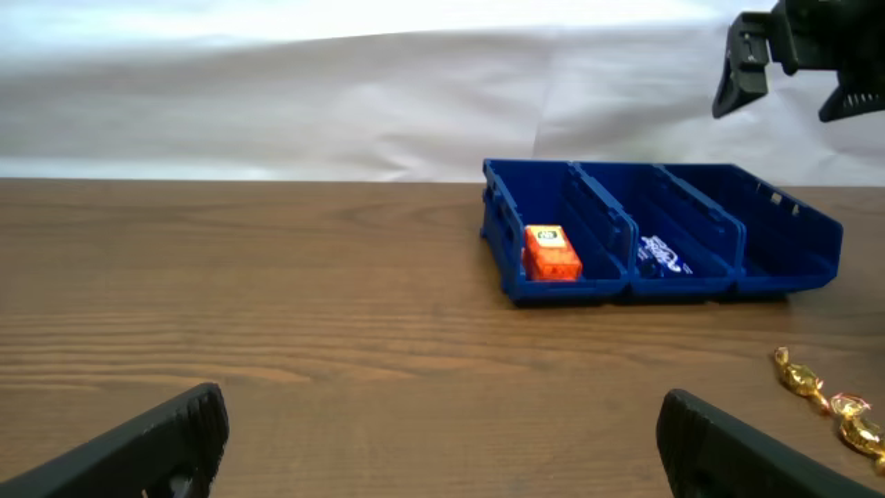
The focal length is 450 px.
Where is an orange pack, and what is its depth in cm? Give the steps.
Position in the image: (551, 262)
Endpoints: (523, 253), (574, 253)
Span in the image = 574 - 523 = 51 px
Actual span ~ 4.5 cm
Distance from the camera = focal length * actual span / span in the image = 450 * 4.5 / 51 = 39.7 cm
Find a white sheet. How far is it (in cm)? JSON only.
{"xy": [385, 90], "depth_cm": 55.5}
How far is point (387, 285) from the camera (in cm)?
42.2
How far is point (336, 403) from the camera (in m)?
0.304
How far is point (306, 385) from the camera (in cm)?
31.6
